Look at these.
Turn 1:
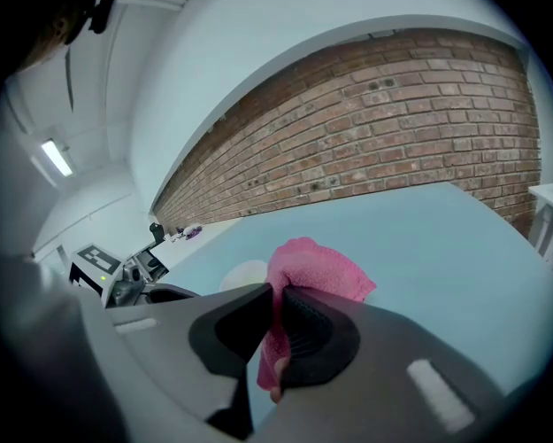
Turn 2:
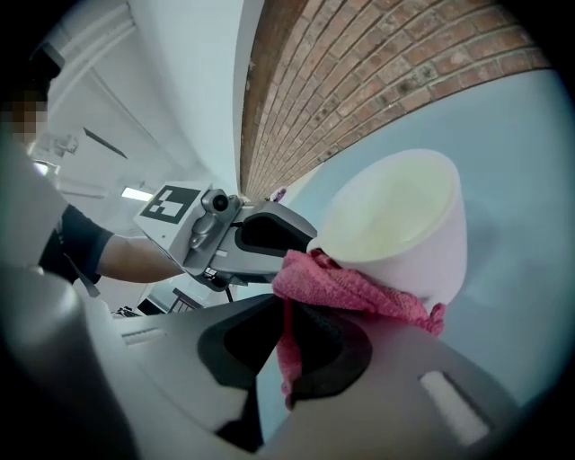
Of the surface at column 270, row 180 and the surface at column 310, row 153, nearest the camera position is the surface at column 310, row 153.
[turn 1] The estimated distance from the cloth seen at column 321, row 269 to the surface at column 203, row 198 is 43.9 in.
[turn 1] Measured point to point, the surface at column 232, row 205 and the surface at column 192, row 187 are 18.8 in apart.
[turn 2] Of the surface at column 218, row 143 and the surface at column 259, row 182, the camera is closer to the surface at column 218, row 143.
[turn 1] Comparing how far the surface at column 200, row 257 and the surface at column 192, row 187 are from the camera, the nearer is the surface at column 200, row 257.
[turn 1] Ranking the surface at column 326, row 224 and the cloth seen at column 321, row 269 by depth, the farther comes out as the surface at column 326, row 224.
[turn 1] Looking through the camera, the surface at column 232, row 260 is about 16.1 in away.
